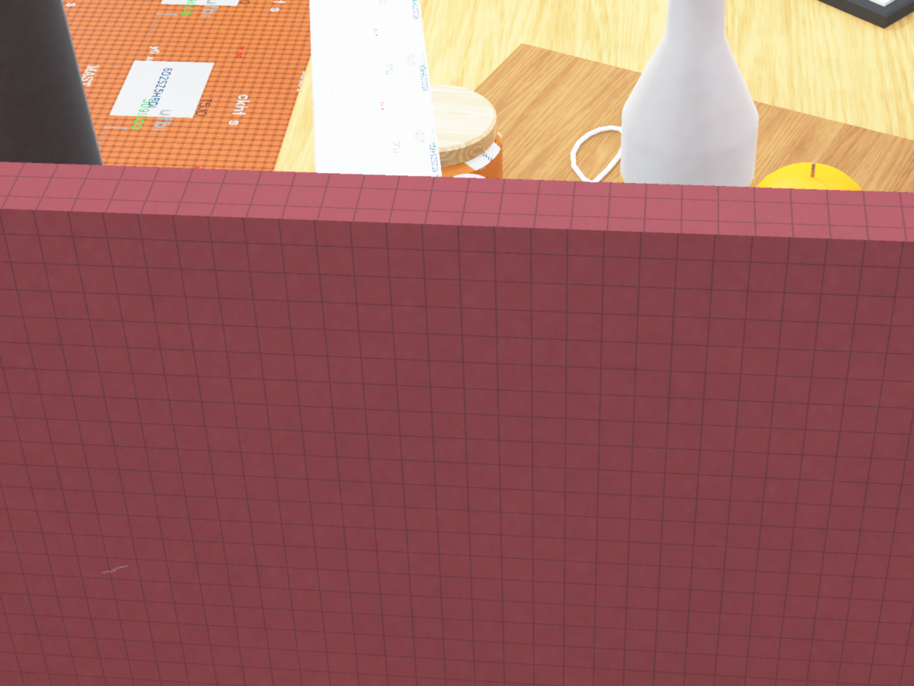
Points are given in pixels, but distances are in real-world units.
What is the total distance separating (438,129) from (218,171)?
2.436ft

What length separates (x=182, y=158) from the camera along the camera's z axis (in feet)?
8.280

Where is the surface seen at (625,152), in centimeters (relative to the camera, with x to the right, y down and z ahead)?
(9.4, -10.6, 104.5)

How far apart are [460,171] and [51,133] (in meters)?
0.452

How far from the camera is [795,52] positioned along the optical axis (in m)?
1.454

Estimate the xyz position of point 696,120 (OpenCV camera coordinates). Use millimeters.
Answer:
(129, -120, 1009)

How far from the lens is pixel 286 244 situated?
1.471 feet

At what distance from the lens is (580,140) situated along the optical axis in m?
1.360

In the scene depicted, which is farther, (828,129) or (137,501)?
(828,129)

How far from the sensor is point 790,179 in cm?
118.7

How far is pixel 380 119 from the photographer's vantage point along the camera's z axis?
2.829 ft

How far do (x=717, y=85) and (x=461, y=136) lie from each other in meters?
0.228

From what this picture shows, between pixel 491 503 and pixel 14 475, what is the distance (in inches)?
5.14

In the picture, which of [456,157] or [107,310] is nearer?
[107,310]

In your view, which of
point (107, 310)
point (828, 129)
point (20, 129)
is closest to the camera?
point (107, 310)

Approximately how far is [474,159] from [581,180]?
0.150 m

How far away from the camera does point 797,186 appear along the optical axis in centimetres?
118.1

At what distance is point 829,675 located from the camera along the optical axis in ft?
1.721

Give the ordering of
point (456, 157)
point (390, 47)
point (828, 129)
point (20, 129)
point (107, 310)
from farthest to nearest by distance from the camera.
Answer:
point (828, 129)
point (456, 157)
point (390, 47)
point (20, 129)
point (107, 310)

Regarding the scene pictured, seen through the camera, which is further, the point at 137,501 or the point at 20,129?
the point at 20,129

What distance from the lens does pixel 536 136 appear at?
137.2cm

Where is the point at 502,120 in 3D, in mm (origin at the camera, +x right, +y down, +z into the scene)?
(34, -165, 1390)

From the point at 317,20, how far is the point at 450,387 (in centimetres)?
49.9
